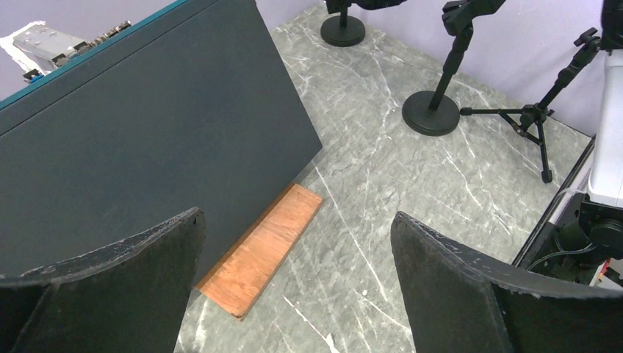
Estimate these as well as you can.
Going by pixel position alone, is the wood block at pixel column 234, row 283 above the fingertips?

No

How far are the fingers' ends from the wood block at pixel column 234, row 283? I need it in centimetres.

Approximately 34.6 cm

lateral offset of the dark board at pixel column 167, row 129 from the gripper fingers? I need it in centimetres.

Left: 16.0 cm

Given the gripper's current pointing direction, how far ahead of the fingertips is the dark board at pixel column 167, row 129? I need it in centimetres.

Approximately 19.1 cm

